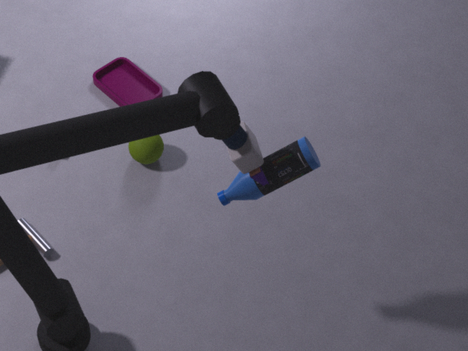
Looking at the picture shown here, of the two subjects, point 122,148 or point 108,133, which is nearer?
point 108,133

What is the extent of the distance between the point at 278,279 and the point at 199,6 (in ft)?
2.975

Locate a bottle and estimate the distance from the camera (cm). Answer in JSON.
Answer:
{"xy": [274, 172], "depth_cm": 201.4}

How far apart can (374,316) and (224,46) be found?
34.99 inches

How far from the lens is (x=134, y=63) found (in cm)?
264.8

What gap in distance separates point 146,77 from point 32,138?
0.973 m

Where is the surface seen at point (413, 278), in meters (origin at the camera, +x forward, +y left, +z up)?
(2.279, -0.399, -0.230)

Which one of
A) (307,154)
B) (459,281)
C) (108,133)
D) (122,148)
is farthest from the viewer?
(122,148)

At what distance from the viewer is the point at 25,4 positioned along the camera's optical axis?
2811 millimetres

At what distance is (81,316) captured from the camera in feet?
6.712

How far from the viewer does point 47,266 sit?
6.351ft

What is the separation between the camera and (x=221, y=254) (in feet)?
7.568

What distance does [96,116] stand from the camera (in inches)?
68.61

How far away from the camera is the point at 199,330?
2.184 metres

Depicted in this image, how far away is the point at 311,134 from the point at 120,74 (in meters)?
0.521

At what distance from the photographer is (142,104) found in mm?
1787

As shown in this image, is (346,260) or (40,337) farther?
(346,260)

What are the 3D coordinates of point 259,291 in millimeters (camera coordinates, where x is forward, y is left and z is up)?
(2249, -55, -254)
